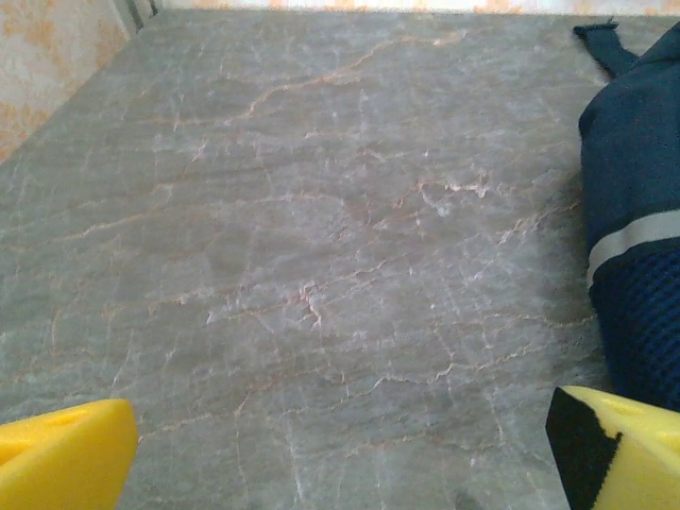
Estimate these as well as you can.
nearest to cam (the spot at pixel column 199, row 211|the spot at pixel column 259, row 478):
The spot at pixel column 259, row 478
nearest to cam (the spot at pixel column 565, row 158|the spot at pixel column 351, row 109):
The spot at pixel column 565, row 158
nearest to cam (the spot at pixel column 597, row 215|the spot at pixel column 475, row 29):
The spot at pixel column 597, row 215
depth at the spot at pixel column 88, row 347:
181 mm
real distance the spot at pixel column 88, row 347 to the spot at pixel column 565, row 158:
261 mm
